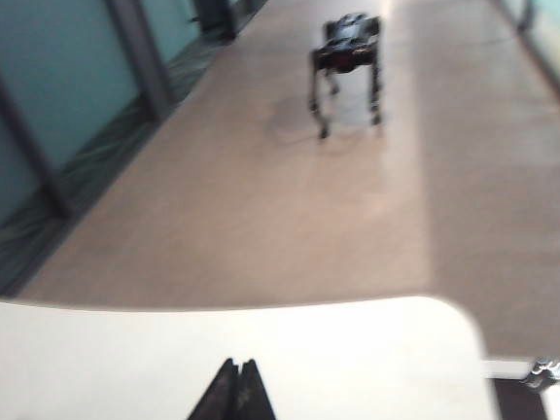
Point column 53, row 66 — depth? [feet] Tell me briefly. Estimated at 6.9 feet.
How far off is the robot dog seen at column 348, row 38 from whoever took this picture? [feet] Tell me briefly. 6.8 feet.
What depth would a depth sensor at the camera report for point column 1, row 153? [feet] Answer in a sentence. It's 6.0 feet away.
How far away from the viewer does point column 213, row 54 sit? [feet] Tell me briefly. About 11.2 feet from the camera.
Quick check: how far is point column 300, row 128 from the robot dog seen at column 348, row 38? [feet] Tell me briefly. Around 1.6 feet.
